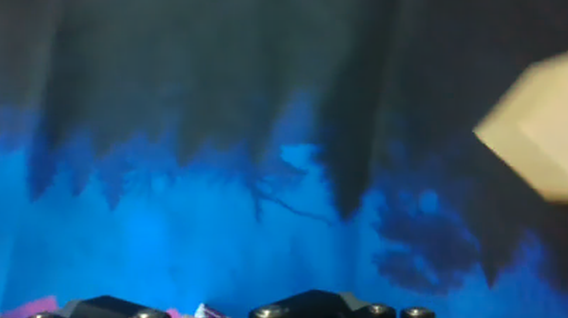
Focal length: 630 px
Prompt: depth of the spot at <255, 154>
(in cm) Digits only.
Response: 40.6

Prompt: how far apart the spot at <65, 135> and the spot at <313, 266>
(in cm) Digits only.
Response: 17.7

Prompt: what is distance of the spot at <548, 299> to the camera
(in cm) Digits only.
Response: 42.2

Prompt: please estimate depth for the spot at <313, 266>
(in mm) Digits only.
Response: 407

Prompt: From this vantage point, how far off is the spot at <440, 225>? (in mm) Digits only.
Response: 417

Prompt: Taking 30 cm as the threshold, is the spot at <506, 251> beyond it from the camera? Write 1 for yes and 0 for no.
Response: 1

